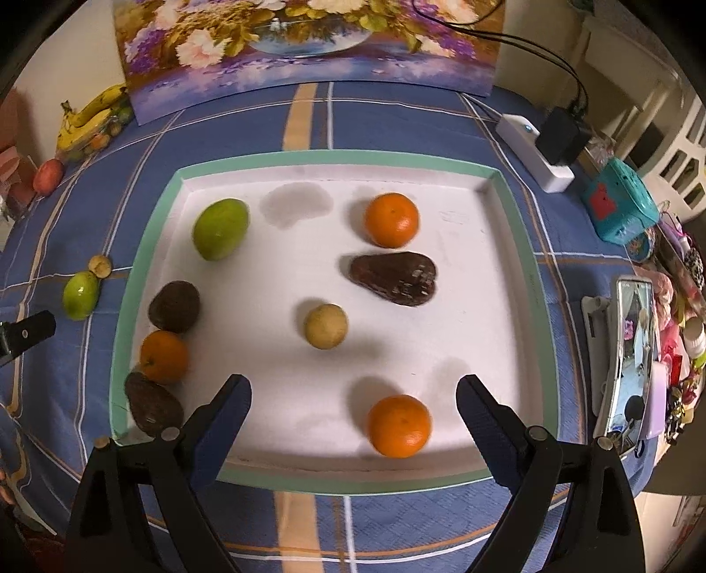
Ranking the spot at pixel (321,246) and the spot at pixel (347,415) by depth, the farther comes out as the spot at pixel (321,246).
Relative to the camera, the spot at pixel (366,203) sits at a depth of 8 in.
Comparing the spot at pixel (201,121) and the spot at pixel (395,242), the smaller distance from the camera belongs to the spot at pixel (395,242).
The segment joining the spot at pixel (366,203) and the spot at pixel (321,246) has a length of 2 in.
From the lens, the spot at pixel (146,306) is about 7 in away.
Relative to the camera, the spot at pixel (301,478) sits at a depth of 5 in.
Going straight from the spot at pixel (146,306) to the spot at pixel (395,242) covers 8 in.
